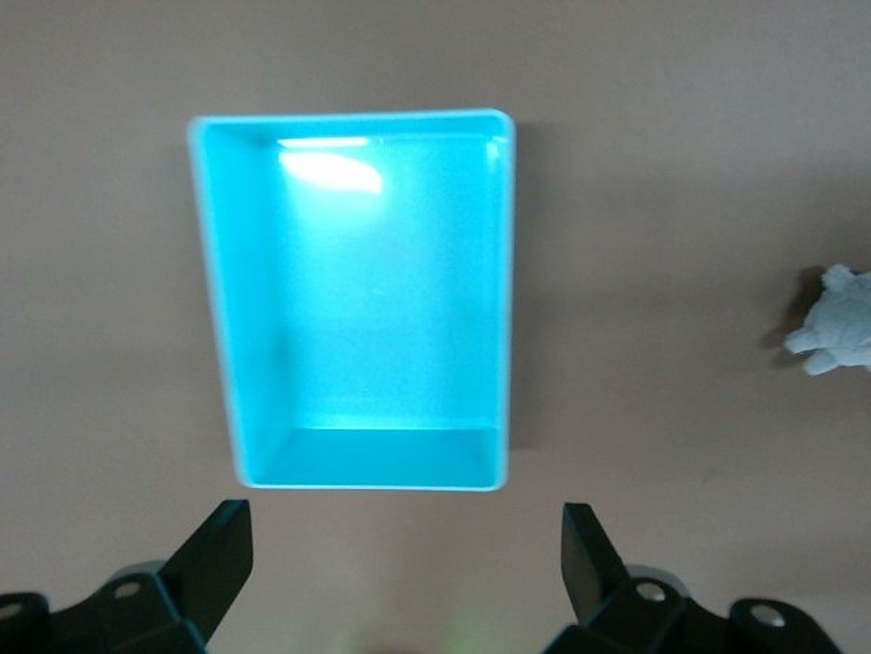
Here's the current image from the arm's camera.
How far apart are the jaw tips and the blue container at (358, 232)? Looks like 39.3 cm.
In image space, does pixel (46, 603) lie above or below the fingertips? Pixel (46, 603) appears below the fingertips in the picture.
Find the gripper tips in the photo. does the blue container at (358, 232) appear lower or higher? The blue container at (358, 232) is higher in the photo.
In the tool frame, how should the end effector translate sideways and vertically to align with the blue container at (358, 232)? It's 7.0 cm left and 12.9 cm up in the gripper's frame.
